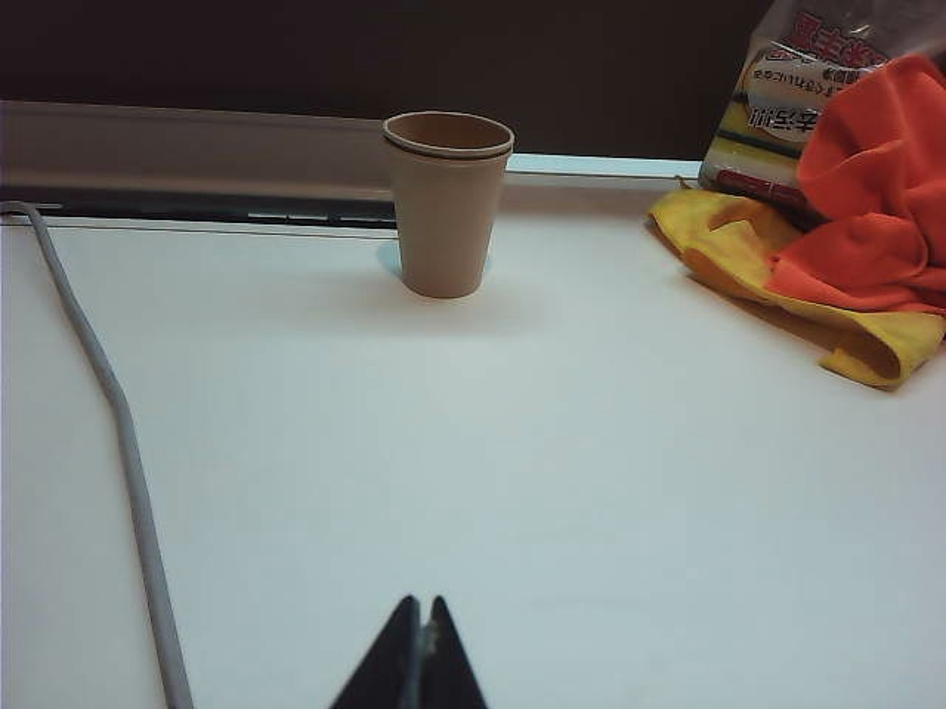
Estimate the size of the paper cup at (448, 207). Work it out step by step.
Physical size: about 11.5 cm
Endpoints: (448, 112), (448, 299)
Apparent size = 299 - 112 = 187 px
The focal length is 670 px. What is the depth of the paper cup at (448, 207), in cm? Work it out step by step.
Depth = focal length * physical size / apparent size = 670 * 11.5 / 187 = 41.2 cm
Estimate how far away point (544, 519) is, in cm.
28.3
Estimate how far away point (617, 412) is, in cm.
34.6
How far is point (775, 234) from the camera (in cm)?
48.9
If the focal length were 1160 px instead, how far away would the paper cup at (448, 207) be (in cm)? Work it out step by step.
Depth = focal length * physical size / apparent size = 1160 * 11.5 / 187 = 71.3 cm
